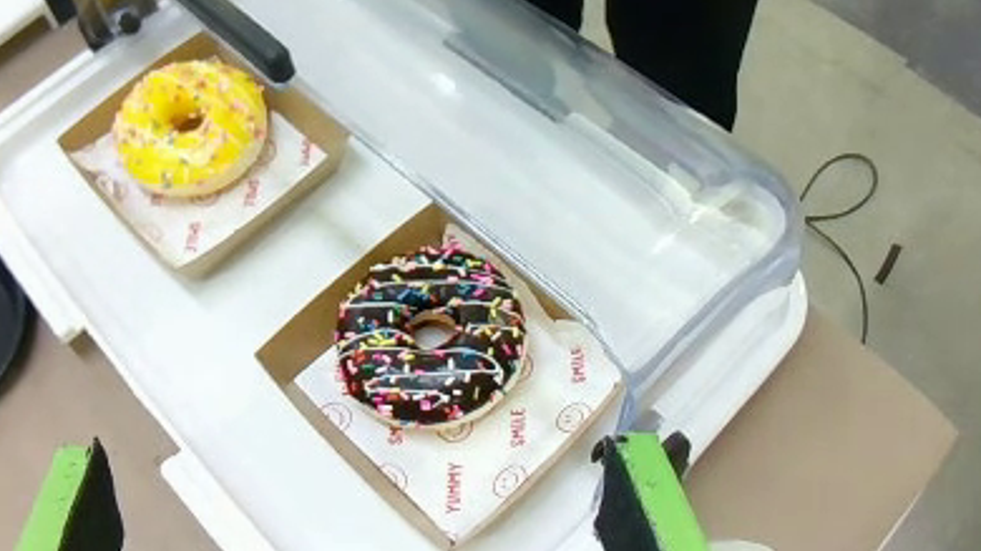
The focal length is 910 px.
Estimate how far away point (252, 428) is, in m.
0.437
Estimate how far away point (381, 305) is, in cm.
43.2
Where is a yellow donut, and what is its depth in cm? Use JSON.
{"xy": [194, 122], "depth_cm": 53.3}
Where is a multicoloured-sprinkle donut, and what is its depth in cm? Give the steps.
Position in the image: (441, 285)
Endpoints: (338, 334), (524, 334)
Size in the image = 524 − 338 = 186 px
Actual size ≈ 8.8 cm
Depth = focal length × actual size / size in the image = 910 × 8.8 / 186 = 43.1 cm
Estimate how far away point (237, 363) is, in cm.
46.0
